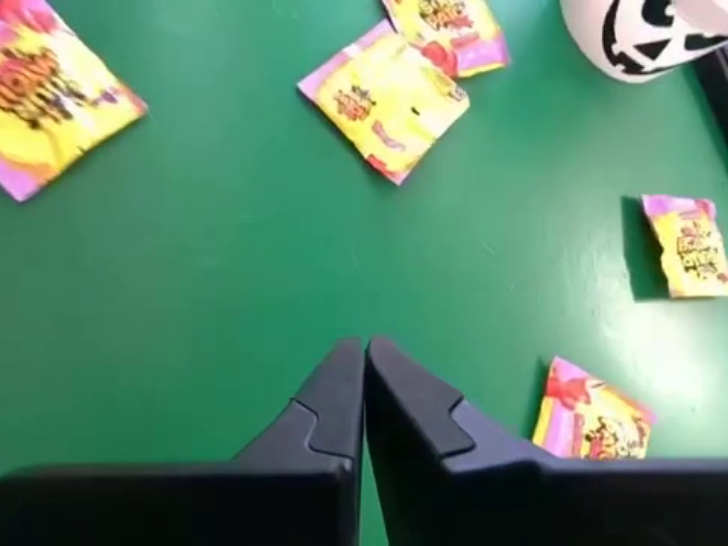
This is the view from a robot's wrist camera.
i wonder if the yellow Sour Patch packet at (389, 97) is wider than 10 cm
No.
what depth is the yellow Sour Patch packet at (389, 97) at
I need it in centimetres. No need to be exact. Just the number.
29
